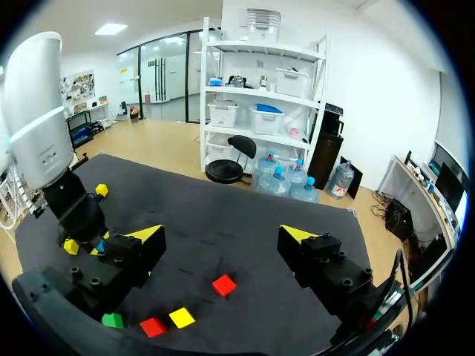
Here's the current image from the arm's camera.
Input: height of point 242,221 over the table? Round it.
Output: Roughly 0cm
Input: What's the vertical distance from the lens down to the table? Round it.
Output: Roughly 31cm
